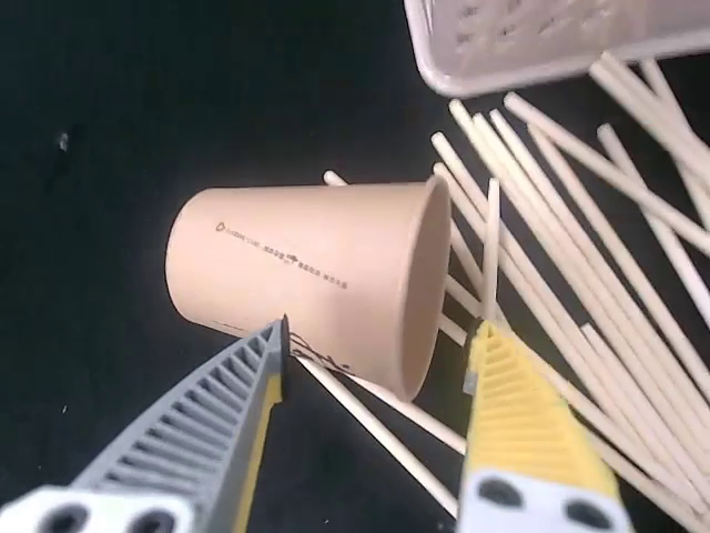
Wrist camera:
the paper cup seen at 305,279 z distance from camera = 5.7 in
greater camera distance (pixel 499,420, the chopsticks seen at 577,255) = the chopsticks seen at 577,255
nearer to lens (pixel 408,476 / pixel 231,478) = pixel 231,478
distance from camera to pixel 305,182 = 8.7 in
pixel 560,264 observed depth = 7.9 in
pixel 85,208 range from camera = 9.0 in
direct distance the chopsticks seen at 577,255–the paper cup seen at 305,279 = 4.6 in
pixel 482,399 camera range = 4.0 in
